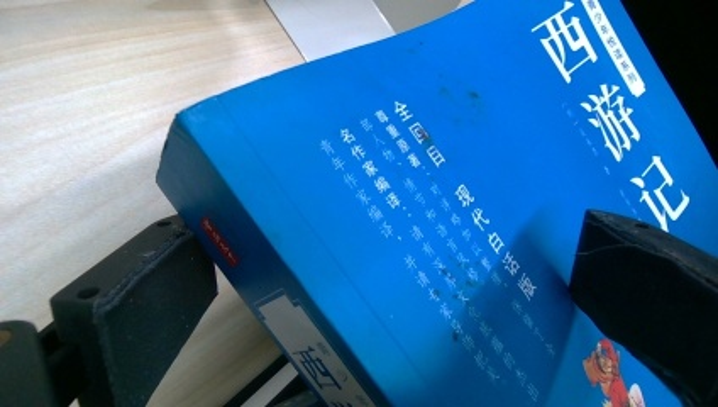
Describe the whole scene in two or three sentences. A thick blue paperback book with white Chinese characters on its cover and spine sits between two black gripper fingers. Behind it is a light wood-grain surface, with a dark area at the upper right. Part of a colourful illustrated figure can be seen near the bottom of the cover.
Which one's nearer, the spot at (119, 102) or the cover at pixel (473, 170)? The cover at pixel (473, 170)
Which of the spot at (463, 21) or the spot at (495, 375) is the shorter distance from the camera? The spot at (495, 375)
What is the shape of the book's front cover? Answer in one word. Rectangular
what depth is the spot at (332, 323) at
In centimeters, please. A rough figure will do. About 7 centimeters
